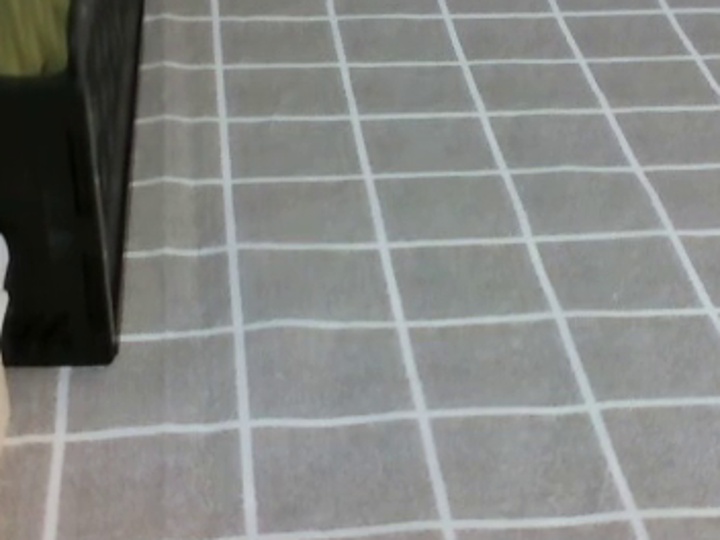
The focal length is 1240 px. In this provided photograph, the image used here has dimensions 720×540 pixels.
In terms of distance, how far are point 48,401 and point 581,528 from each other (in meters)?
0.15

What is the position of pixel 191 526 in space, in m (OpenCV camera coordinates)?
(-0.042, 0.064, 0.309)

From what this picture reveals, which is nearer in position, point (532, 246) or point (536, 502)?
point (536, 502)

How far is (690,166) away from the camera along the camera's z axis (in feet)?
1.48

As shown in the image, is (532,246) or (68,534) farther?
(532,246)

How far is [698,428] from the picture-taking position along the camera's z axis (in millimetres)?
346

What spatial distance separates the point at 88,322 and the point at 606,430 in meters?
0.15

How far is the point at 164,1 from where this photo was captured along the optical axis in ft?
1.71

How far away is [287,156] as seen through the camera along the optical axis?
1.441ft

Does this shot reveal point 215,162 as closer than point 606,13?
Yes

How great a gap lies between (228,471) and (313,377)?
4.2 centimetres

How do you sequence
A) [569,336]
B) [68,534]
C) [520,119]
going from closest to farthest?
1. [68,534]
2. [569,336]
3. [520,119]

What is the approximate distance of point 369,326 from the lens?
372 millimetres

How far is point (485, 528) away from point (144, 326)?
119 millimetres

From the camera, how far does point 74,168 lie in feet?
1.00

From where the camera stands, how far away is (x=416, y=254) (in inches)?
15.77

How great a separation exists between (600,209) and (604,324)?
0.198 ft

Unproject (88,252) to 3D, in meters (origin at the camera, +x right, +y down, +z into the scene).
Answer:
(-0.070, -0.004, 0.323)

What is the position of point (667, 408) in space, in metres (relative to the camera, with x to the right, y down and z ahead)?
(0.088, 0.039, 0.352)

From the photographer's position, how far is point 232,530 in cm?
30.8

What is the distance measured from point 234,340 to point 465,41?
20.4 centimetres

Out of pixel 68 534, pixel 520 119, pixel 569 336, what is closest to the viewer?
pixel 68 534

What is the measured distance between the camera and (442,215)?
1.373 ft
